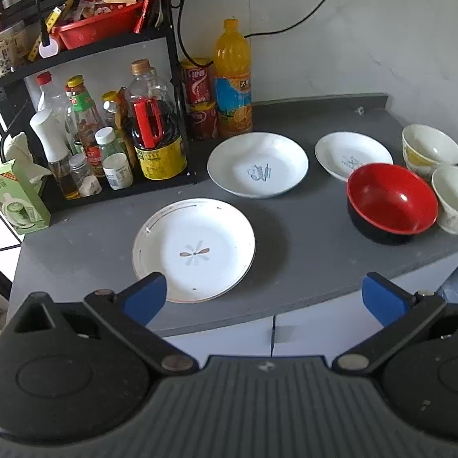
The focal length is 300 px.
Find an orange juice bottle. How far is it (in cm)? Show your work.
Pixel: (233, 79)
Opposite edges: (215, 78), (251, 76)
Size in pixels = sqrt((251 - 215)^2 + (78 - 76)^2) = 36 px
Physical size ≈ 7.8 cm
Depth = focal length * physical size / size in pixels = 300 * 7.8 / 36 = 65.0 cm
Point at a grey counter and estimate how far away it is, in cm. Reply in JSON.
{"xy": [301, 249], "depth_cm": 50.7}
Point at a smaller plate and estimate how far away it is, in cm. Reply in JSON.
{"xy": [350, 154], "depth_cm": 68.0}
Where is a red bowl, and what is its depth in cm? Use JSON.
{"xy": [392, 202], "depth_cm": 54.3}
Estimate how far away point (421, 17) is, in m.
0.664
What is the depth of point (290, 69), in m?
0.718
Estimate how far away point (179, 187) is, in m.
0.610
